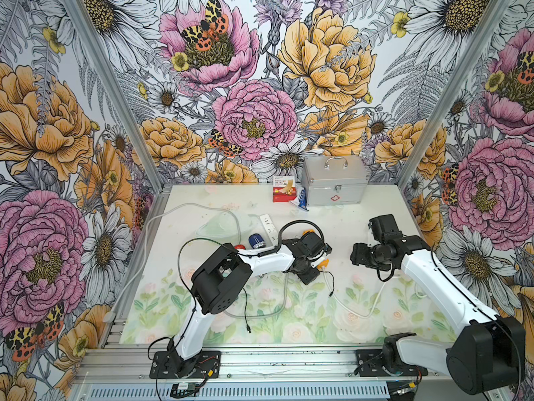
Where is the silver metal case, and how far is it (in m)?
(339, 179), 1.049 m
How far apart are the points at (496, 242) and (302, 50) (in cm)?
84.3
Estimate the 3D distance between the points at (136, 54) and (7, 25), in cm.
33.0
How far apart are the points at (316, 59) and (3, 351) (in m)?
1.122
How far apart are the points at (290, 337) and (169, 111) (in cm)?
92.2
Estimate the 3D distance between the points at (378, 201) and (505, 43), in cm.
65.7
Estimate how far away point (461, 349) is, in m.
0.426
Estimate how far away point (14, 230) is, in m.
0.563
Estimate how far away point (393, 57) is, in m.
0.848
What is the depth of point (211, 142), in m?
1.095
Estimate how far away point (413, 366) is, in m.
0.746
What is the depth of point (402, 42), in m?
0.809
